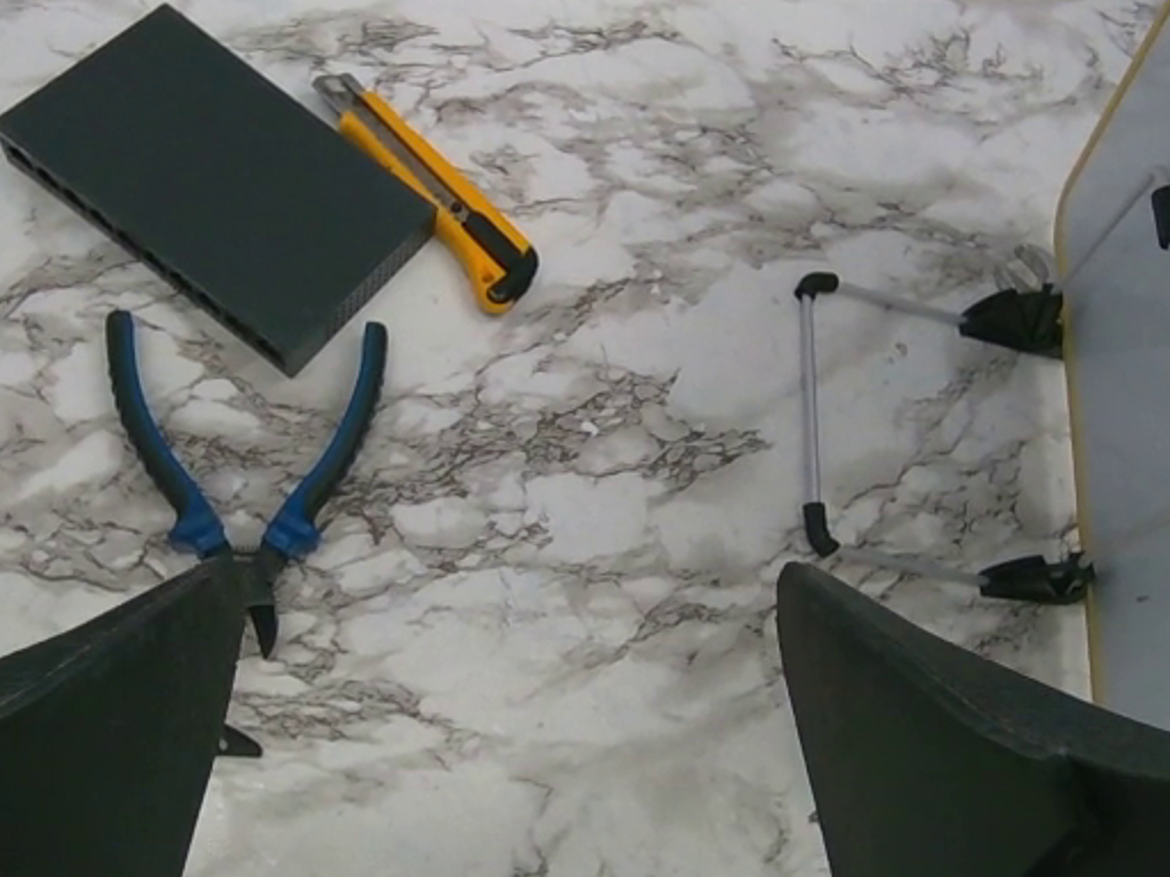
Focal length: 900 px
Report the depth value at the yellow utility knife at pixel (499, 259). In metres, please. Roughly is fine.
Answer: Roughly 0.41 metres from the viewpoint.
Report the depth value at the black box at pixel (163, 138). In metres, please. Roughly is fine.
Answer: Roughly 0.38 metres from the viewpoint.
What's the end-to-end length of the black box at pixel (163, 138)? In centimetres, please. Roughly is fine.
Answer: I'd guess 16 centimetres.
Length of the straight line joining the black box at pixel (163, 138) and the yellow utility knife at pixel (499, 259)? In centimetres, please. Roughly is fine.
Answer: 15 centimetres
